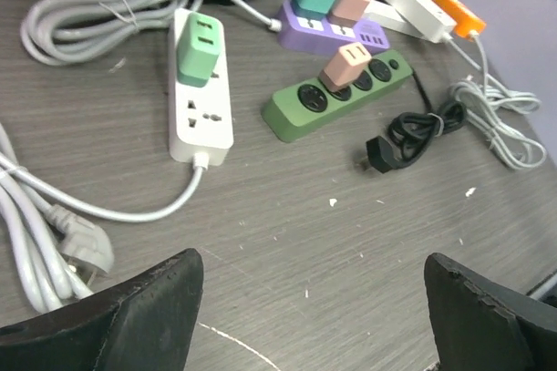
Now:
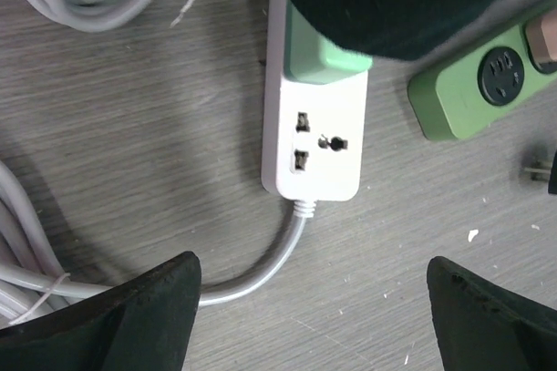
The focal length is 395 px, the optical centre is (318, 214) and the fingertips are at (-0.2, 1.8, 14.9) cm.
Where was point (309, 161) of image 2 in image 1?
[197, 124]
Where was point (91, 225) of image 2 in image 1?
[46, 168]
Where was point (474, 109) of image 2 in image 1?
[301, 112]
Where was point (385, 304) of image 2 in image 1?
[276, 245]
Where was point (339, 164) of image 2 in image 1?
[218, 128]
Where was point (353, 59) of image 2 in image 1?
[210, 46]
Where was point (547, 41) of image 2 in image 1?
[329, 76]
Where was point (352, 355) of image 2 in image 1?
[257, 283]
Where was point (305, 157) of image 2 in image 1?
[194, 121]
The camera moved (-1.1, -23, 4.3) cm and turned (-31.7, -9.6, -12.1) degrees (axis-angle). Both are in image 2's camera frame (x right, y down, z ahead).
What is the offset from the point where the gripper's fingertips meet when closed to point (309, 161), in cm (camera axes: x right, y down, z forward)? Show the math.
In image 1: (197, 124)
Lens distortion: small
Without the rotation = (197, 124) rotated by (31.7, 9.6, 12.1) degrees = (293, -191)
Parallax in y = -191 - 161 = -352 px
Pixels from centre = -191 - 214 = -405 px
Depth = (focal length * move down - pixels from centre * move ahead) / parallax = (395 * (-23) - (-405) * 4.3) / (-352) = (-9085 - (-1741.5)) / (-352) = -7343.5 / (-352) = 20.9 cm
Right of the camera = (x - centre x) * depth / focal length = (309 - 318) * 20.9 / 395 = -0.5 cm
Down from the camera = (y - centre y) * depth / focal length = (161 - 214) * 20.9 / 395 = -2.8 cm
Offset = (right, down, depth) - fingertips = (-0.5, -2.8, 20.9) - (-0.2, 1.8, 14.9) = (-0.3, -4.6, 6.0) cm
Between the fingers? no
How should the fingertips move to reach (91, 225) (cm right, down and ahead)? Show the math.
In image 1: (46, 168)
Lens distortion: small
Without the rotation = (46, 168) rotated by (31.7, 9.6, 12.1) degrees = (116, -144)
Parallax in y = -144 - 225 = -369 px
Pixels from centre = -144 - 214 = -358 px
Depth = (focal length * move down - pixels from centre * move ahead) / parallax = (395 * (-23) - (-358) * 4.3) / (-369) = (-9085 - (-1539.4)) / (-369) = -7545.6 / (-369) = 20.4 cm
Right of the camera = (x - centre x) * depth / focal length = (91 - 318) * 20.4 / 395 = -11.7 cm
Down from the camera = (y - centre y) * depth / focal length = (225 - 214) * 20.4 / 395 = 0.6 cm
Offset = (right, down, depth) - fingertips = (-11.7, 0.6, 20.4) - (-0.2, 1.8, 14.9) = (-11.5, -1.2, 5.5) cm
Between the fingers? no
